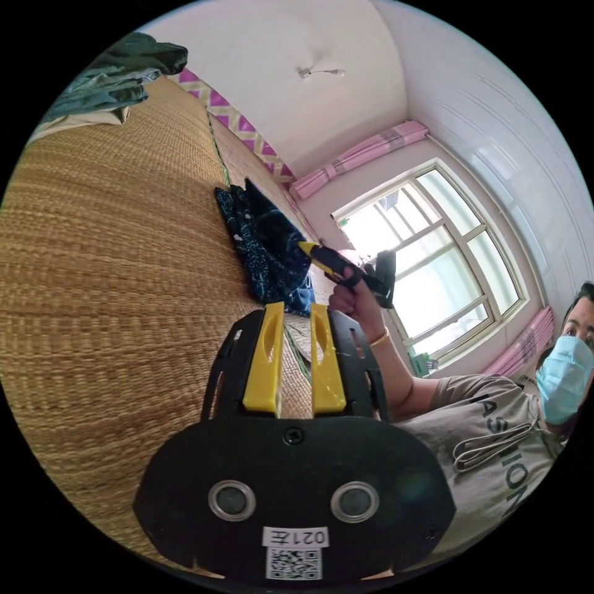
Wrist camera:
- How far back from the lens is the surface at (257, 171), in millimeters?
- 983 mm
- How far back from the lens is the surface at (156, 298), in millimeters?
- 131 mm
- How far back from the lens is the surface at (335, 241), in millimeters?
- 1960 mm
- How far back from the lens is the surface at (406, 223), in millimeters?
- 1773 mm
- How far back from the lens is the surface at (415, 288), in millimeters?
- 1756 mm
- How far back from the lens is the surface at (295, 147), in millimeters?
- 1607 mm
